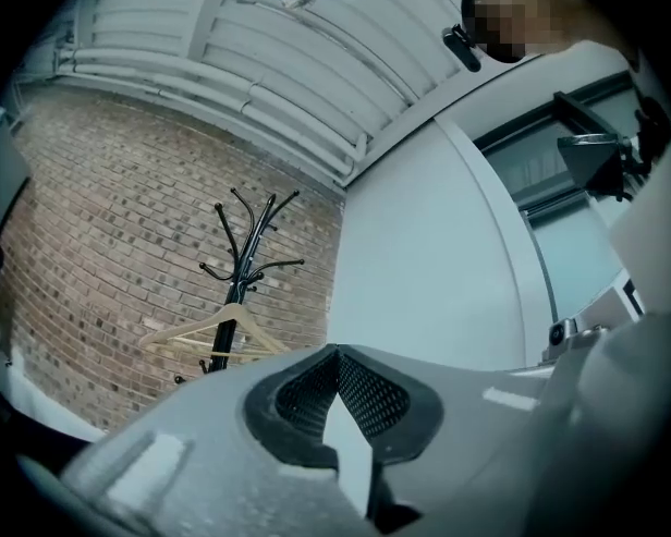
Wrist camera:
| farther from camera (the spot at pixel x=207, y=137 vs the spot at pixel x=185, y=269) | The spot at pixel x=207, y=137 |
| camera range to the spot at pixel x=313, y=320 | 103.7 cm |
| 3D distance between the spot at pixel x=375, y=345 and the spot at pixel x=364, y=161 | 144.0 cm |
| less depth (the spot at pixel x=375, y=345 vs the spot at pixel x=364, y=161) | The spot at pixel x=375, y=345 |
| Euclidean the spot at pixel x=185, y=269–the spot at pixel x=389, y=154 | 170.5 cm |
| the spot at pixel x=424, y=315 to the spot at pixel x=313, y=320 dist | 67.6 cm |
